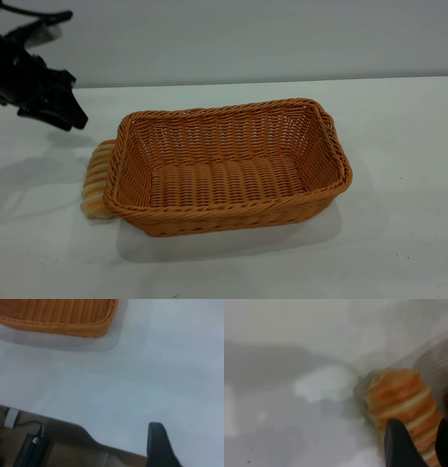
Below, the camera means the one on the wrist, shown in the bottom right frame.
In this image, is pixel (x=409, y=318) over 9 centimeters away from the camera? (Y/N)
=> Y
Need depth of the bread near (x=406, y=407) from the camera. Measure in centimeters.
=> 18.1 centimeters
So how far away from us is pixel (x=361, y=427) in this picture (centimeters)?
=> 20.7 centimeters
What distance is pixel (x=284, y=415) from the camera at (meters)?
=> 0.184 meters
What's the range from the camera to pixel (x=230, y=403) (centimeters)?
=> 17.1 centimeters
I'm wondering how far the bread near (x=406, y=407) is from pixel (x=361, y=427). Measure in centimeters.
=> 4.8 centimeters
